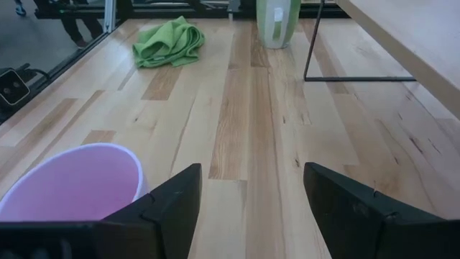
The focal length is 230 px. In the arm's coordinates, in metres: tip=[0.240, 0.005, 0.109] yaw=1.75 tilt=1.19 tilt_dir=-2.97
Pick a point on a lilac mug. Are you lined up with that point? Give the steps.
Lilac mug: pixel (72, 188)
Spot straight below the gripper: below the picture
Gap right in the picture ≈ -0.136 m
Gap up in the picture ≈ 0.038 m
Picture right, in the arm's axes = (cos(yaw), sin(yaw)) = (cos(1.75), sin(1.75)) = (-0.178, 0.984)
Picture up, in the arm's axes = (-sin(yaw), cos(yaw)) = (-0.984, -0.178)
Move = gap right · picture right + gap up · picture up = -0.136 · (-0.178, 0.984) + 0.038 · (-0.984, -0.178) = (-0.013, -0.141) m
New position = tip + move = (0.240, 0.005) + (-0.013, -0.141) = (0.227, -0.136) m
Length of the move = √((-0.013)² + (-0.141)²) = 0.142 m
Lined up (within 0.02 m)? 0.142 ≥ 0.02, so no
